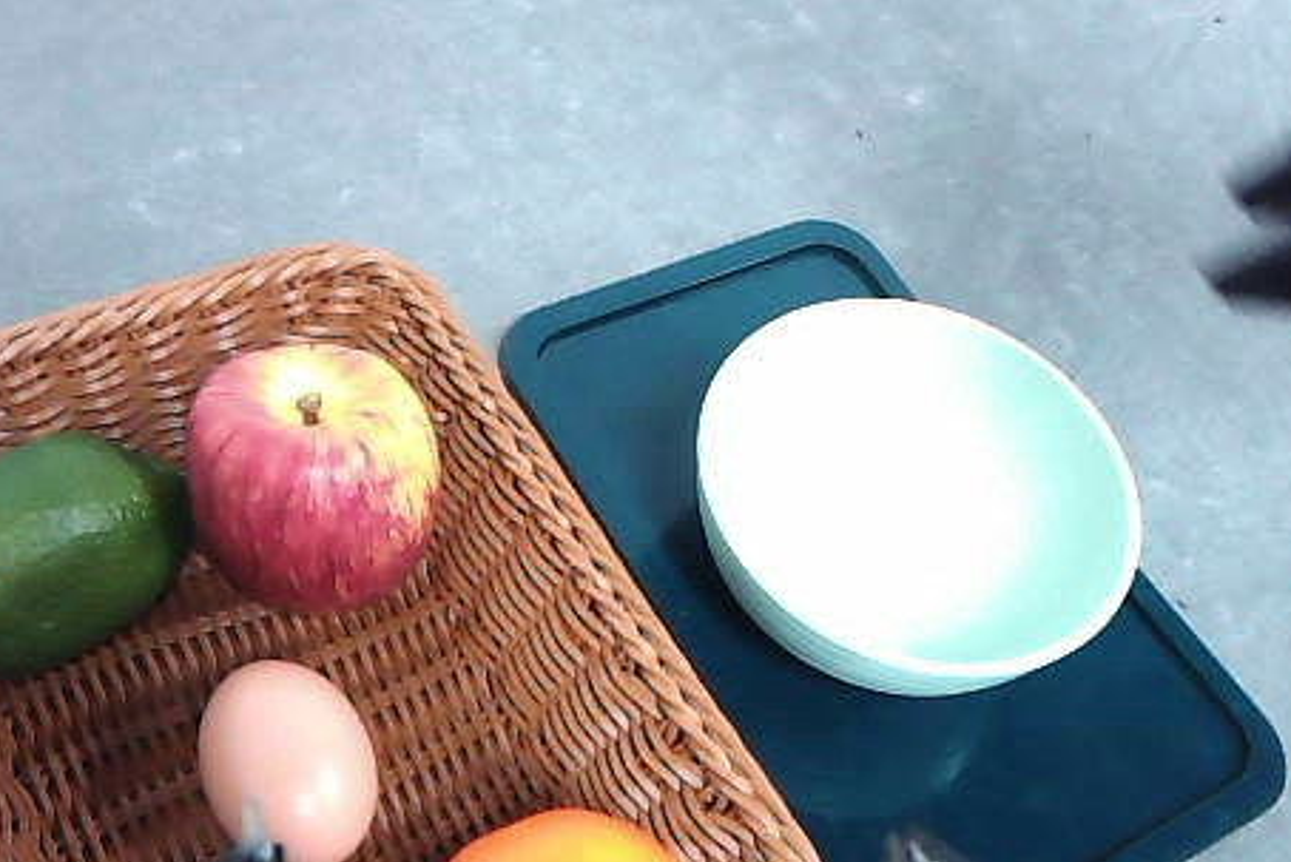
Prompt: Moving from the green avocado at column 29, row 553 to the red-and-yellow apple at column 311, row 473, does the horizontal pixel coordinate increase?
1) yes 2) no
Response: 1

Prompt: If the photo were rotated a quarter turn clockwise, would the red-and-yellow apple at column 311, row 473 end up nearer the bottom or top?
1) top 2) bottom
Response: 1

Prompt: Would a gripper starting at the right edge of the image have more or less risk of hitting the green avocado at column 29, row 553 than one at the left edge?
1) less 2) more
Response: 1

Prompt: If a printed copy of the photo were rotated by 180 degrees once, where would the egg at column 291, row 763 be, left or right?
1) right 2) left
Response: 1

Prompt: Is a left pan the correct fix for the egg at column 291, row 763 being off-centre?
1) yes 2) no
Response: 1

